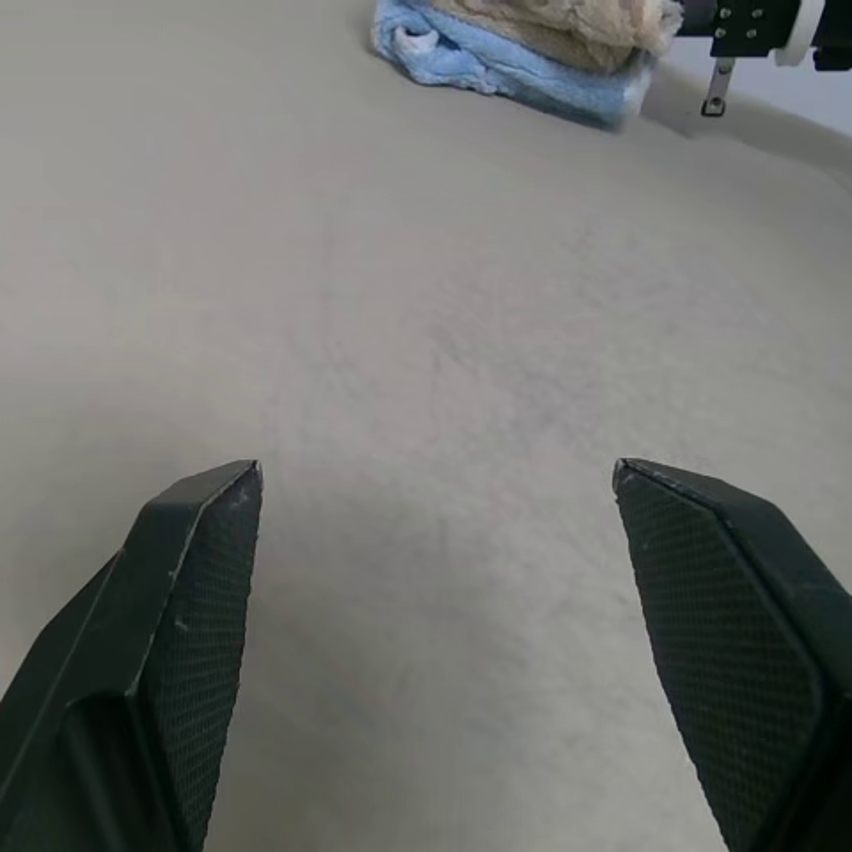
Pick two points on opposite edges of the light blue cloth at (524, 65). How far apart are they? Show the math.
True size ≈ 15.6 cm
Opposite edges: (373, 30), (643, 94)
Apparent size = √((643 − 373)² + (94 − 30)²) = 277 px
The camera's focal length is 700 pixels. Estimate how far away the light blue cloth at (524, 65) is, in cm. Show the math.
Depth = focal length × true size / apparent size = 700 × 15.6 / 277 = 39.4 cm
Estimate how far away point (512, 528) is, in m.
0.18
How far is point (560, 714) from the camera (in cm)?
14.9
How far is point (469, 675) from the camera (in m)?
0.15
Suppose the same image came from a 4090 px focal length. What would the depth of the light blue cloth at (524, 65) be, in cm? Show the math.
Depth = focal length × true size / apparent size = 4090 × 15.6 / 277 = 230.3 cm
